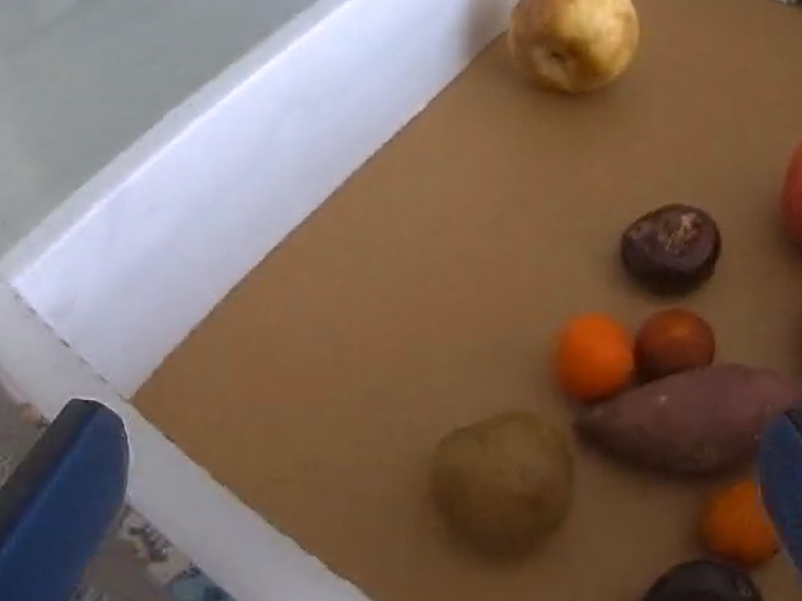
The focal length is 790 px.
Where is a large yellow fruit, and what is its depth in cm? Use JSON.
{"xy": [572, 36], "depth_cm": 38.4}
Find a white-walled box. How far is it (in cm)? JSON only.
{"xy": [105, 289], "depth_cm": 26.7}
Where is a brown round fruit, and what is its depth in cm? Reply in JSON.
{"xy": [677, 341], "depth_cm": 27.9}
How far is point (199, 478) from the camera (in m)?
0.178
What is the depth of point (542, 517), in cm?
23.7
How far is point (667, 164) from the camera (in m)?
0.378
